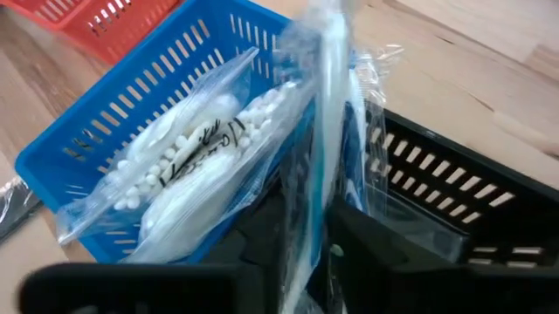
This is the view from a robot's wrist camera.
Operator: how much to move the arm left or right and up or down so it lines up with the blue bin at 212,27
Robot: Just 6 cm left and 7 cm up.
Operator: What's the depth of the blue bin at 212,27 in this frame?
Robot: The camera is 19 cm from the blue bin at 212,27.
